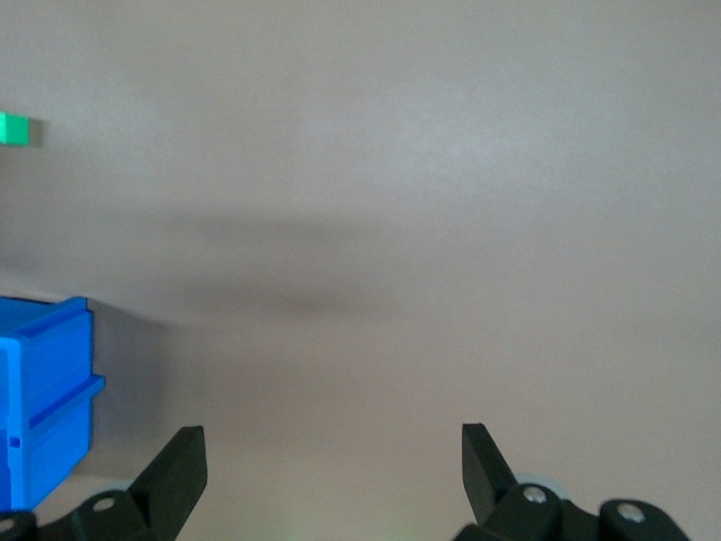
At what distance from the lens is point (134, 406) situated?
64.2 cm

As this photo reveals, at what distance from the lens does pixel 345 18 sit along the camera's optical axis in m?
0.52

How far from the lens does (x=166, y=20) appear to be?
1.724ft

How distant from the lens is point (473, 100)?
0.53 m

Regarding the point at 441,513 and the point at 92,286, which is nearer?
the point at 92,286

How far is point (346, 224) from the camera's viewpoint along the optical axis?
0.57 meters

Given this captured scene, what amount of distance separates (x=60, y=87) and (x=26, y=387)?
0.37 meters

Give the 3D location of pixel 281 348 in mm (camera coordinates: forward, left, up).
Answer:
(611, 115, -107)

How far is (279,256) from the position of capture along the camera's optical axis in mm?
582

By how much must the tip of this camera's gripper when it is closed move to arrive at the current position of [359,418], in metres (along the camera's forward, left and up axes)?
(0.465, -0.006, -0.152)

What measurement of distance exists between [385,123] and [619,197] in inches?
12.13

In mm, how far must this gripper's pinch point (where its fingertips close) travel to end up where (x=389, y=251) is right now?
422

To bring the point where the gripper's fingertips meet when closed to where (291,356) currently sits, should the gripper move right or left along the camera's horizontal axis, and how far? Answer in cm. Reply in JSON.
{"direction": "left", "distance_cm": 9.1}

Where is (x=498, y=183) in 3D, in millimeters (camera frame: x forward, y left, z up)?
(549, -170, 112)

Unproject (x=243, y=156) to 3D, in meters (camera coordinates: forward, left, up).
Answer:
(0.556, 0.153, 0.149)

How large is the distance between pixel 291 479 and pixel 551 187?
1.822 ft

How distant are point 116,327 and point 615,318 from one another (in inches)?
27.14

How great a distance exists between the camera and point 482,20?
510 mm

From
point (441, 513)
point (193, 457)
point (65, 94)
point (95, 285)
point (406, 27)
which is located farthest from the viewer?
point (441, 513)

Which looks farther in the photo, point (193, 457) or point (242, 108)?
point (242, 108)

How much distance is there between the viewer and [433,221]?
0.56 m

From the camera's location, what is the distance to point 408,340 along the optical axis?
0.60m

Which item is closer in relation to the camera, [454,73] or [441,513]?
[454,73]

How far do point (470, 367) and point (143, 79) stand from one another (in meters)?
0.57

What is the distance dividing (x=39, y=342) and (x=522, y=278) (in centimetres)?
59.3

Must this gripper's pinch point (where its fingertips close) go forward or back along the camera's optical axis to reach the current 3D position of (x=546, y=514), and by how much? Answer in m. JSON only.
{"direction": "back", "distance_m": 0.067}

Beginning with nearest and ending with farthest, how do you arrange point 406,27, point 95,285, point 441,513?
point 406,27 < point 95,285 < point 441,513
